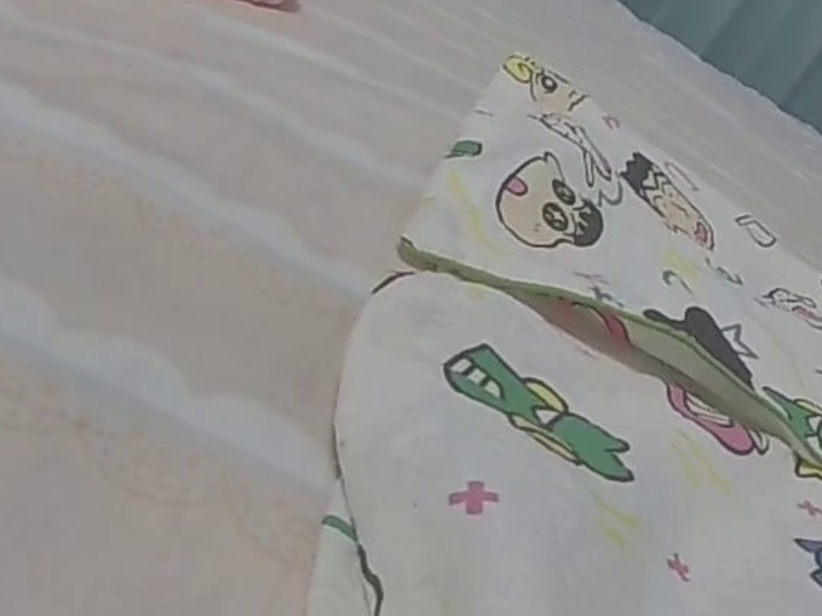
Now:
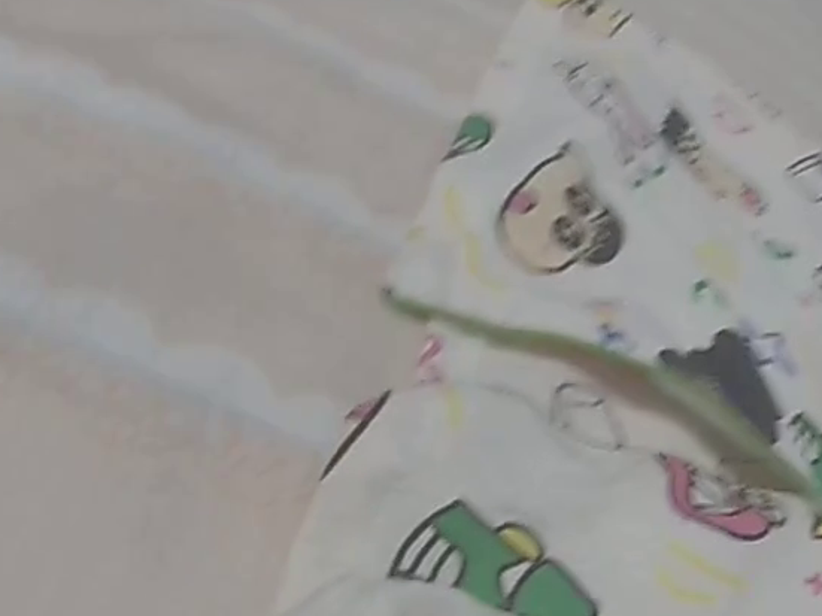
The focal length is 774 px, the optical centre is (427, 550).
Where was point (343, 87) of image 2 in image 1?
[287, 142]
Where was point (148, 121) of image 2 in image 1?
[80, 143]
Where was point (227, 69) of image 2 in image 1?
[168, 114]
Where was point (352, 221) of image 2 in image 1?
[290, 250]
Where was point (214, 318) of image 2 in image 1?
[128, 314]
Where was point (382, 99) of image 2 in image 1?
[326, 157]
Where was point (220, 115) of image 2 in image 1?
[156, 148]
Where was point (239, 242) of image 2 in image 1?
[165, 251]
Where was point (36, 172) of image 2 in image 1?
out of view
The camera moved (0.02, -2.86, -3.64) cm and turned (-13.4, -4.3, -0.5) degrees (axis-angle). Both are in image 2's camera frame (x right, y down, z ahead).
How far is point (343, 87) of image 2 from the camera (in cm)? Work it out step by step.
Match in image 1: (287, 142)
Lens distortion: too large to triangulate
Depth by eye ~ 23.3 cm
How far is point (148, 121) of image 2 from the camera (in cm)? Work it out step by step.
Match in image 1: (80, 143)
Lens distortion: too large to triangulate
Depth by eye ~ 19.5 cm
